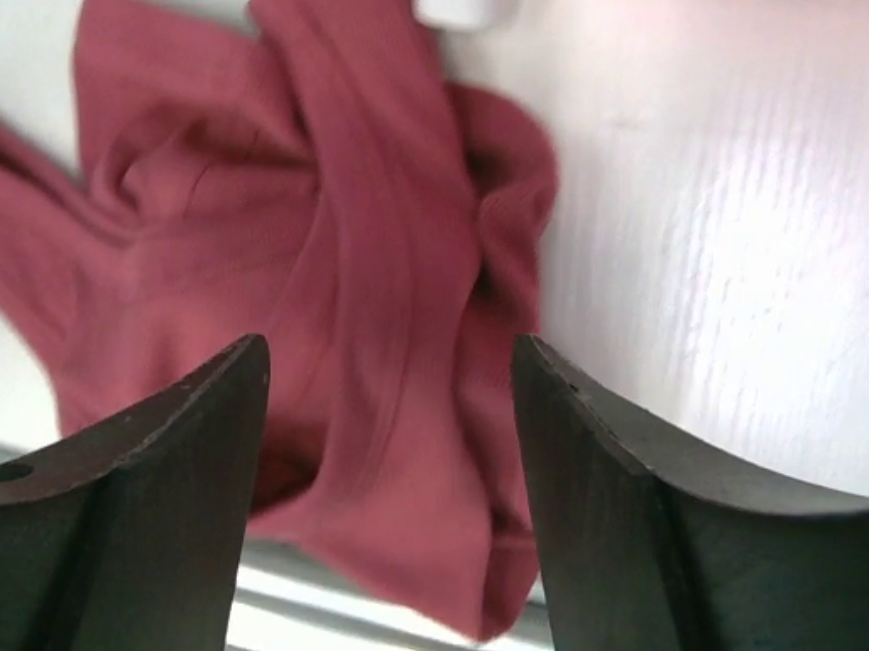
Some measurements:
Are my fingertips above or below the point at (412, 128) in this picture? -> Below
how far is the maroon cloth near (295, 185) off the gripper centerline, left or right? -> Left 3 cm
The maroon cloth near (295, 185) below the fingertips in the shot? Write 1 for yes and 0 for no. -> 0
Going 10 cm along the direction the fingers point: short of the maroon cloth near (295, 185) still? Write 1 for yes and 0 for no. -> 0
